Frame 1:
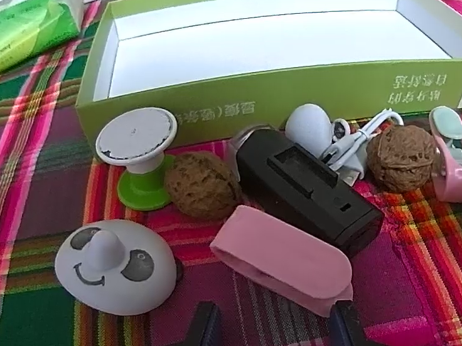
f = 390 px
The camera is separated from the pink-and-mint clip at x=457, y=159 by 152mm.
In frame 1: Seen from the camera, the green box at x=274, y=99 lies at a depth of 174mm.
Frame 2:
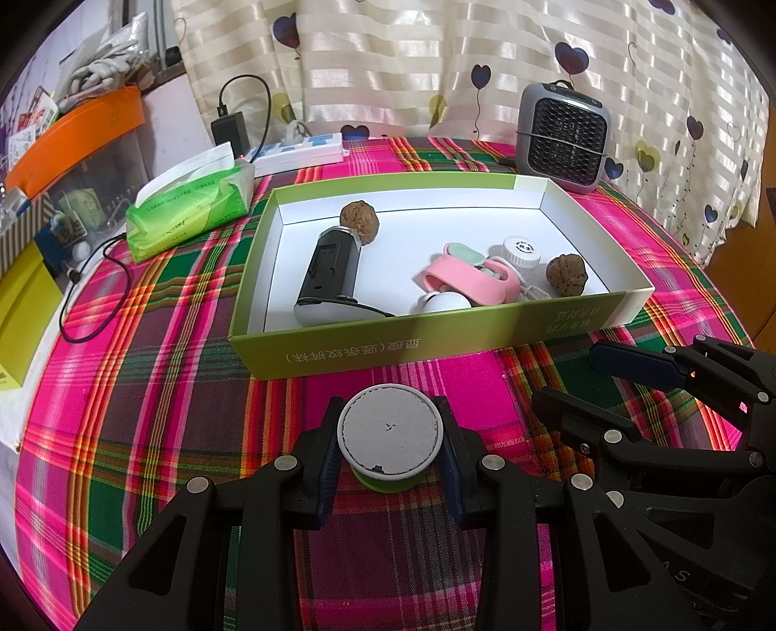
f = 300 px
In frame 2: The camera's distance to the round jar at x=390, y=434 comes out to 91mm.
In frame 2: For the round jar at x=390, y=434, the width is 34mm.
